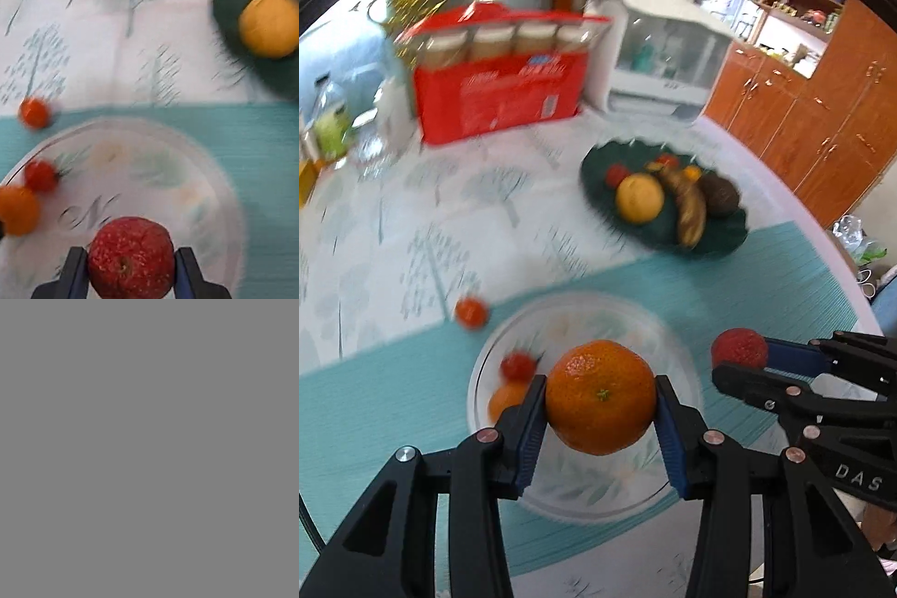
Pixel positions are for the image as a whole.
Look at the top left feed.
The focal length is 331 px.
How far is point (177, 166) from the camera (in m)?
0.24
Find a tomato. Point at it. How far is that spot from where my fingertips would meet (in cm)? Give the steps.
Where the fingertips would meet: at (132, 260), depth ≈ 12.9 cm
Tomato: at (41, 175), depth ≈ 23.9 cm
Forward = object depth − fingertip depth = 23.9 − 12.9 = 11.0 cm
Right of the fingertips ≈ -6.7 cm
Down from the fingertips ≈ -3.2 cm
Distance = √(forward² + right² + down²) = √(11.0² + (-6.7)² + (-3.2)²) = 13.3 cm
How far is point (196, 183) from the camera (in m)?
0.23
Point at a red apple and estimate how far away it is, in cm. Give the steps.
Pixel: (132, 262)
Edges: (88, 262), (174, 262)
Span in pixels = 174 − 88 = 86 px
True span ≈ 2.9 cm
Depth = focal length × true span / span in pixels = 331 × 2.9 / 86 = 11.2 cm
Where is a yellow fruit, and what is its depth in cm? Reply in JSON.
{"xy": [273, 25], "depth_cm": 21.9}
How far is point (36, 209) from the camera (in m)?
0.23
